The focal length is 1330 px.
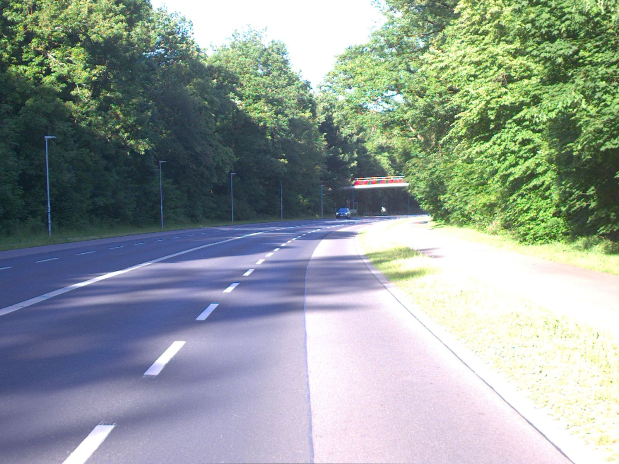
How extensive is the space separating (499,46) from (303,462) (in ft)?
127

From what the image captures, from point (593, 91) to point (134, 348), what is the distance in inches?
638

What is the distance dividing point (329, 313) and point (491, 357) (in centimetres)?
614

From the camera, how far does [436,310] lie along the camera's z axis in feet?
68.7

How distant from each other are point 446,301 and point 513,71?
2345 cm

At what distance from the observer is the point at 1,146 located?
63.4 metres

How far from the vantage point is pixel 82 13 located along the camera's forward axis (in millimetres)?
72673

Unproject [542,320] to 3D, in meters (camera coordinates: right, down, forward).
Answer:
(3.14, 1.19, 17.91)

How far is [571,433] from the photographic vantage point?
9.49m

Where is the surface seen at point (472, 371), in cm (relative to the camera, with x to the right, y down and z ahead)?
(163, 138, 1327)

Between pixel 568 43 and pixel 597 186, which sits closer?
pixel 568 43

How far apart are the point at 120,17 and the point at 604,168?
4803 cm

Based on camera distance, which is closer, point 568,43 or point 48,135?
point 568,43

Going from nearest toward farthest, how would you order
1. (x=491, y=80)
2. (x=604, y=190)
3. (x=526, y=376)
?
(x=526, y=376) → (x=604, y=190) → (x=491, y=80)

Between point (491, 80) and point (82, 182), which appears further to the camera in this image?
point (82, 182)

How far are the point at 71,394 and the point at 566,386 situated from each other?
4330 mm

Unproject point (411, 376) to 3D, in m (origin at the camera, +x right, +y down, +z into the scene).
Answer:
(0.99, 1.38, 12.82)

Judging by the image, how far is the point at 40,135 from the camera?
77.3 meters

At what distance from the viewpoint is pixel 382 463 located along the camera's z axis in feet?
27.1

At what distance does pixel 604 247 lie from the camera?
126 feet

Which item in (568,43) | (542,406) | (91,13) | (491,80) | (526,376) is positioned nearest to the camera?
(542,406)

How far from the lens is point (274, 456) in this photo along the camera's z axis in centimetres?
851

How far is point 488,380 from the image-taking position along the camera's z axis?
12.5 m
